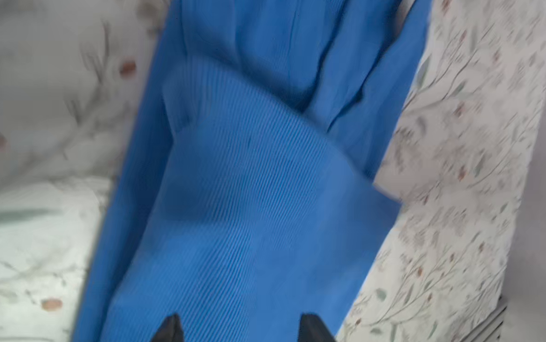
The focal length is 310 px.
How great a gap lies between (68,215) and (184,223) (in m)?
0.049

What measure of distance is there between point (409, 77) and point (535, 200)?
0.523 meters

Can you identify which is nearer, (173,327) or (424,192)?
(173,327)

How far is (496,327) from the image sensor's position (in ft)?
2.006

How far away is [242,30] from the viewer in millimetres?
143

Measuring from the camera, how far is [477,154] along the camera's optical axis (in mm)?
390

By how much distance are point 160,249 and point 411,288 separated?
0.307m

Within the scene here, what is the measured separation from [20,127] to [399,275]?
12.86 inches

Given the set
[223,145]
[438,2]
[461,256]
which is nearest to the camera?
[223,145]

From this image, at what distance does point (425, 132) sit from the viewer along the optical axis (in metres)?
0.299

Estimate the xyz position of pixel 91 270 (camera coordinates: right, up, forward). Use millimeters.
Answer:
(-79, -40, 132)

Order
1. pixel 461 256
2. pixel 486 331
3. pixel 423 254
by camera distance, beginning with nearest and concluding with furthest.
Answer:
pixel 423 254
pixel 461 256
pixel 486 331

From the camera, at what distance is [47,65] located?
0.357 feet

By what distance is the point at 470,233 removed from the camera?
0.427m

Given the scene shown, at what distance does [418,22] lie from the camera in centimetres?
21.7

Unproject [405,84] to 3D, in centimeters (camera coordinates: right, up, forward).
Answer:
(9.6, 6.0, 23.8)

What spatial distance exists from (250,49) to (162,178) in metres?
0.070

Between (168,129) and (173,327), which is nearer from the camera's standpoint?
(173,327)

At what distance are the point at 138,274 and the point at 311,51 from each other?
0.434 ft

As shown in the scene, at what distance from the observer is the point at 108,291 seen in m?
0.137

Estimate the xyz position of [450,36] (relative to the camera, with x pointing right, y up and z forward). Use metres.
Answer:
(0.158, 0.114, 0.292)

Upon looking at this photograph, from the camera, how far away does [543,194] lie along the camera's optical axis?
1.936 ft

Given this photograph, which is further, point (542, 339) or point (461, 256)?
point (542, 339)
